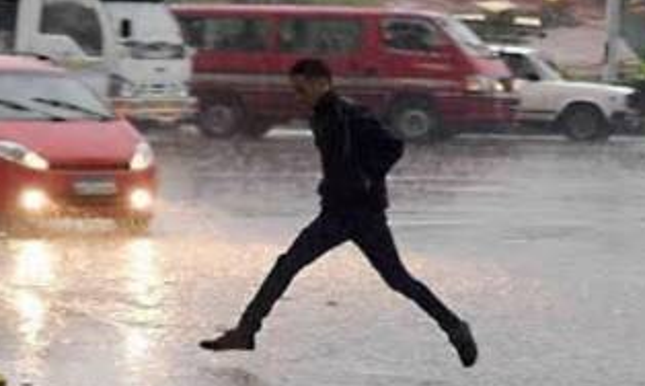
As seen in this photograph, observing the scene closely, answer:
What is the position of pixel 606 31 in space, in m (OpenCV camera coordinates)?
(5.73, -3.25, 54.47)

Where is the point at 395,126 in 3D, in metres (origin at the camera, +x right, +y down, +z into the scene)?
(1.13, -1.03, 41.97)

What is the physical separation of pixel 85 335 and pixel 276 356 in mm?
1306

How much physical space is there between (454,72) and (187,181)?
33.7 feet

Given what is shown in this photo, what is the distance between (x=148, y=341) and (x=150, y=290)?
3.32 metres

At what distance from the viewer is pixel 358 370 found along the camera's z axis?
49.6 feet

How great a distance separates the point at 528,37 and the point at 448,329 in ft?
150

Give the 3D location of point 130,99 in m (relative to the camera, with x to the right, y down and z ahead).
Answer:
(-2.83, -1.38, 40.12)

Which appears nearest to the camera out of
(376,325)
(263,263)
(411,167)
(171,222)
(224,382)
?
(224,382)

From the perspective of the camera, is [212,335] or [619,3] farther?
[619,3]

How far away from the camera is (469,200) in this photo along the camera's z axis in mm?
29320

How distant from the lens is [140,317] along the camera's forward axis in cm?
1755

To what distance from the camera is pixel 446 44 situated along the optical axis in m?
41.5

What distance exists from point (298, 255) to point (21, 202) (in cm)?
920

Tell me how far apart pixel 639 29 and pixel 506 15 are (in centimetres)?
299

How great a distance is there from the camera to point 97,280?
2001 centimetres

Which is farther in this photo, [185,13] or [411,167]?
[185,13]

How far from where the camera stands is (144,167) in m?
24.6

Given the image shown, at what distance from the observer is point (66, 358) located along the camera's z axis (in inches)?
595

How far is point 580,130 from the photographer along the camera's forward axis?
143 ft

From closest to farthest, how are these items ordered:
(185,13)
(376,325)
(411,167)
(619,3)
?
(376,325)
(411,167)
(185,13)
(619,3)

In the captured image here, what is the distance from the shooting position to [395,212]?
89.9ft

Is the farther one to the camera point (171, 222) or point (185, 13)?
point (185, 13)
